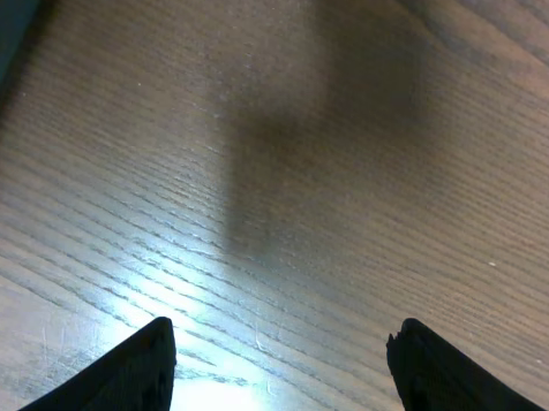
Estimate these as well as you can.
Question: what depth is the point at (362, 143) at
A: 0.042 m B: 0.085 m C: 0.173 m
Answer: C

Question: From the viewpoint of this shot, is the point at (494, 106) under 0.1 m away?
A: Yes B: No
Answer: B

Question: depth of the point at (188, 207)
A: 0.100 m B: 0.171 m
Answer: B

Question: Depth of the point at (449, 146) from the viewer?
A: 0.175 m B: 0.124 m
Answer: A

